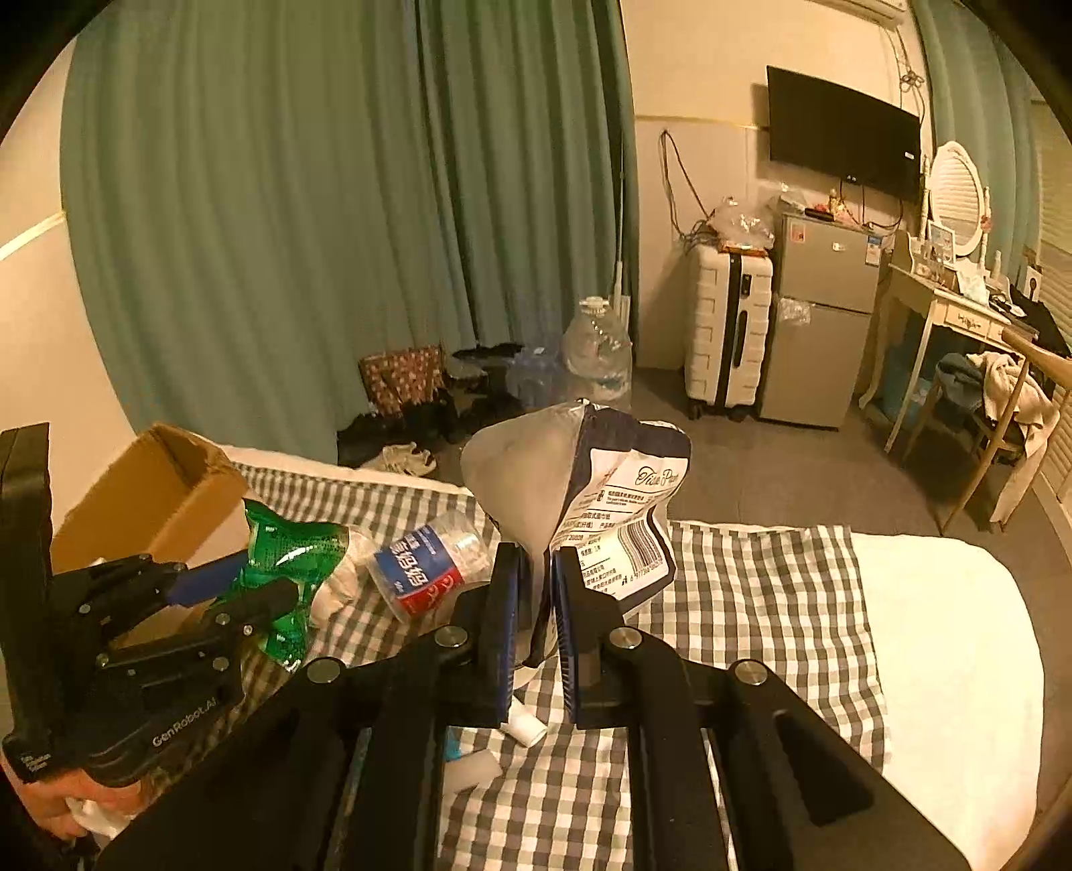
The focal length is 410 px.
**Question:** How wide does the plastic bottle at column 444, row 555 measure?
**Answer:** Approx. 0.052m

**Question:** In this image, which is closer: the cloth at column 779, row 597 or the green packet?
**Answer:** The green packet

